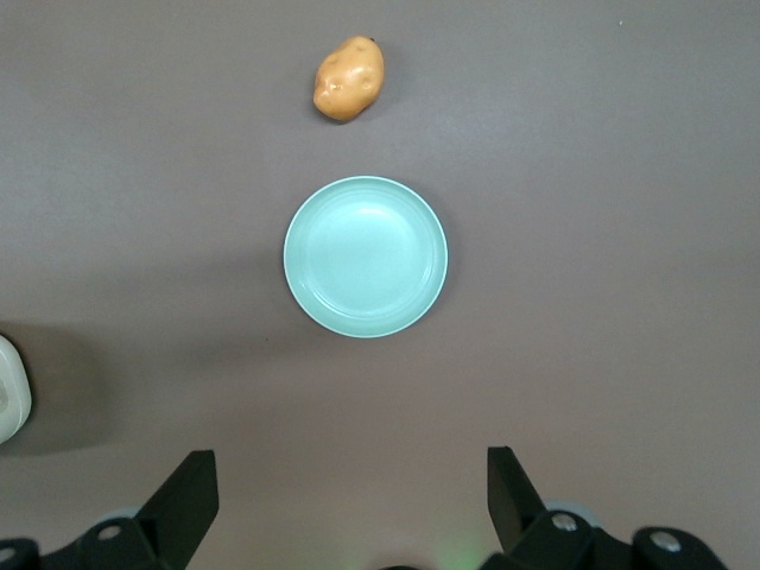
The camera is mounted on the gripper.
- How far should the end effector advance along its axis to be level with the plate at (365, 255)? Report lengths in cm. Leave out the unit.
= 42.0
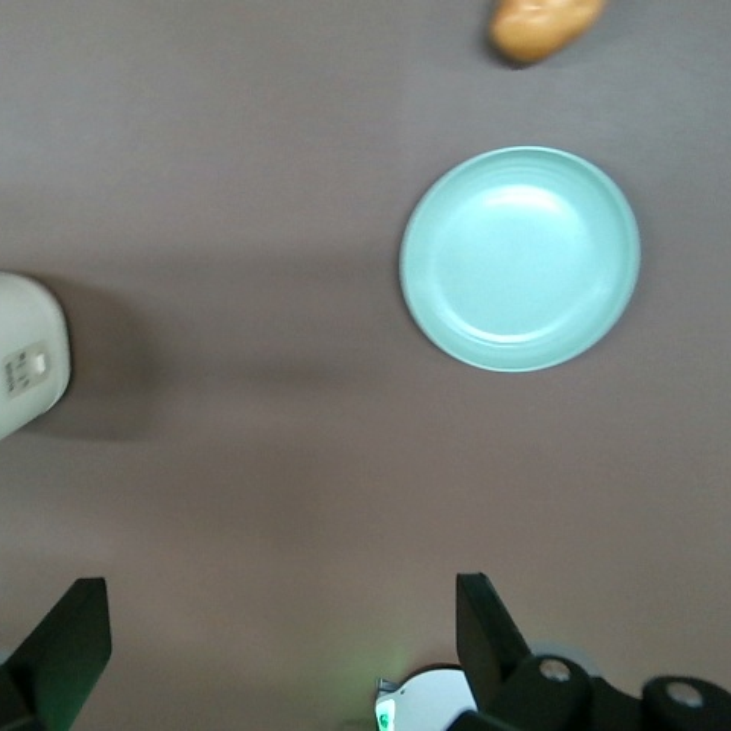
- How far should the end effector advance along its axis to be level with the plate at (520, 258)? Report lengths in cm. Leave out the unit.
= 38.8
